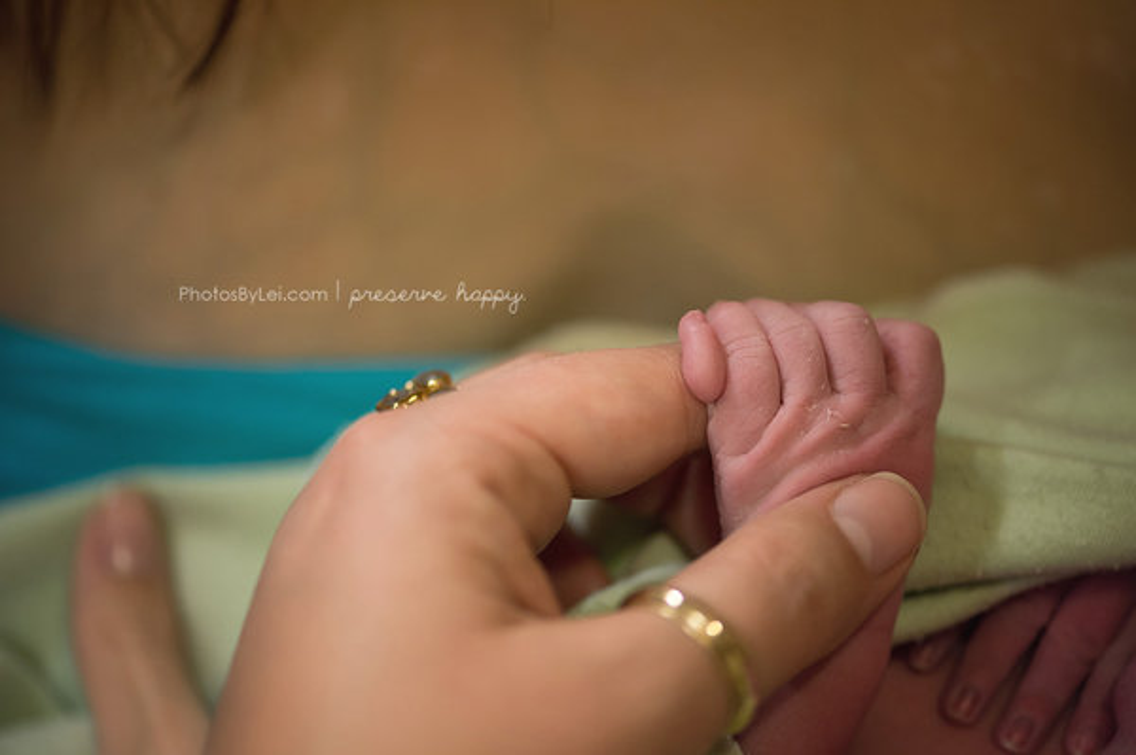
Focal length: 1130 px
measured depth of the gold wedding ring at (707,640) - 144 mm
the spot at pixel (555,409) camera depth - 168 mm
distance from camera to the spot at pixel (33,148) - 207 mm
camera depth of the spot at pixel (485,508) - 152 mm
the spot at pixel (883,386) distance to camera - 185 mm
